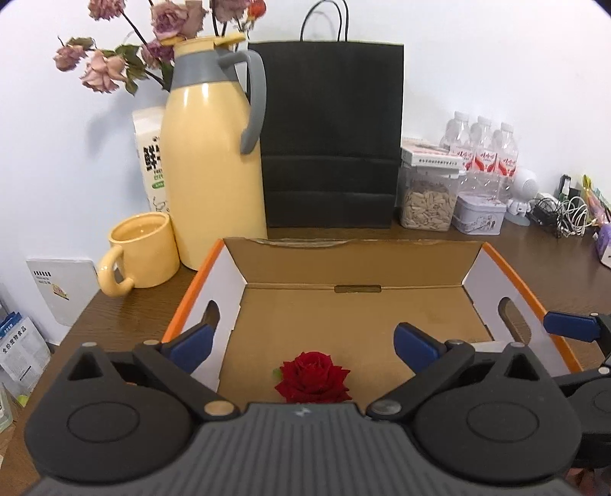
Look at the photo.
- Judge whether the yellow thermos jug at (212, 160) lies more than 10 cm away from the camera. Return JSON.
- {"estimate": true}
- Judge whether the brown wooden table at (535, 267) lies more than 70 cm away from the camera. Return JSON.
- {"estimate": false}
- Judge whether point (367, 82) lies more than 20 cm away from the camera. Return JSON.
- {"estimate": true}
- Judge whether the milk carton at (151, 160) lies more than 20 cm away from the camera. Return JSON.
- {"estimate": true}
